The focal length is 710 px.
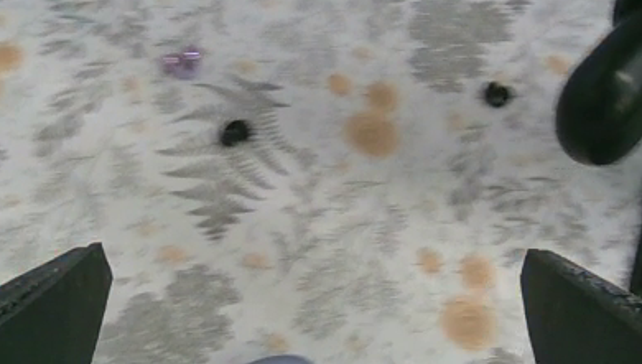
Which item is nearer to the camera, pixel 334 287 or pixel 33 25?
pixel 334 287

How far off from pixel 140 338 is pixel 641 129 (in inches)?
13.88

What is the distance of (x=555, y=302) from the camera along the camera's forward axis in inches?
5.05

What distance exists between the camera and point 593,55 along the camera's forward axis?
8.35 inches

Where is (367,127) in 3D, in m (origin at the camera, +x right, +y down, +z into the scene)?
(0.039, -0.045, 0.591)

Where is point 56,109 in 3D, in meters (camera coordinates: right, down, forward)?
(-0.203, -0.056, 0.542)

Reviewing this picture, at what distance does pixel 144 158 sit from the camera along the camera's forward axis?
1.755 feet

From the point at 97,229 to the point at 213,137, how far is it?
0.12 metres

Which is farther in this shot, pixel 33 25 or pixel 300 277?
pixel 33 25

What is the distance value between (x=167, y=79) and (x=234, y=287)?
0.19 metres

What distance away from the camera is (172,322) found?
475 millimetres

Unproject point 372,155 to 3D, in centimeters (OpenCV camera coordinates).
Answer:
(4.2, -2.1, 57.7)

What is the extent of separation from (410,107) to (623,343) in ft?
1.71

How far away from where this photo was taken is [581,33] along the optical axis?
703mm

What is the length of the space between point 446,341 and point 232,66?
28.2 cm

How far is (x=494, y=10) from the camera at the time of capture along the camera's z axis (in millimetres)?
695

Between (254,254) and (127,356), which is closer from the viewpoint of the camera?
(127,356)

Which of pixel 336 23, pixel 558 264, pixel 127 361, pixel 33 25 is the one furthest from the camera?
pixel 336 23

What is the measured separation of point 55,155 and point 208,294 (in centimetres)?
15.6

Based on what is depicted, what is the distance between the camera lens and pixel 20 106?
1.763 ft

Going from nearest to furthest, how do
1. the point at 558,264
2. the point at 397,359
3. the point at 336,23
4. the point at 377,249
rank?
the point at 558,264, the point at 397,359, the point at 377,249, the point at 336,23

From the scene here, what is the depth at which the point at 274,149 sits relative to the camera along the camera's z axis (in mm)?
562

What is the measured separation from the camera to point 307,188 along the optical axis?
1.802 feet
